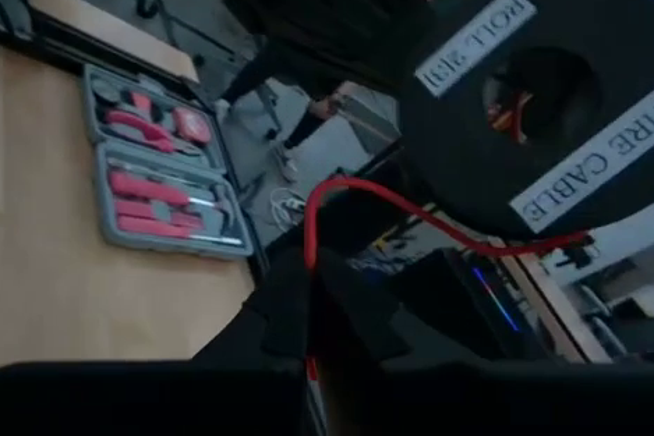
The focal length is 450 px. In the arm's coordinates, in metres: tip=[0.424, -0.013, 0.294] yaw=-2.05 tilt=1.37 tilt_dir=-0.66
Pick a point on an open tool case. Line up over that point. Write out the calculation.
Open tool case: pixel (163, 185)
Going straight down, the gripper lands: below the picture
Error right in the picture ≈ 0.057 m
Error up in the picture ≈ 0.359 m
Picture right, in the arm's axes = (cos(yaw), sin(yaw)) = (cos(-2.05), sin(-2.05)) = (-0.461, -0.887)
Picture up, in the arm's axes = (-sin(yaw), cos(yaw)) = (0.887, -0.461)
Move = error right × picture right + error up × picture up = 0.057 × (-0.461, -0.887) + 0.359 × (0.887, -0.461) = (0.292, -0.216) m
Goal = tip + move = (0.424, -0.013) + (0.292, -0.216) = (0.716, -0.229) m
Distance to move = √(0.292² + (-0.216)²) = 0.363 m
Lined up before moving (within 0.02 m)? 0.363 ≥ 0.02, so no
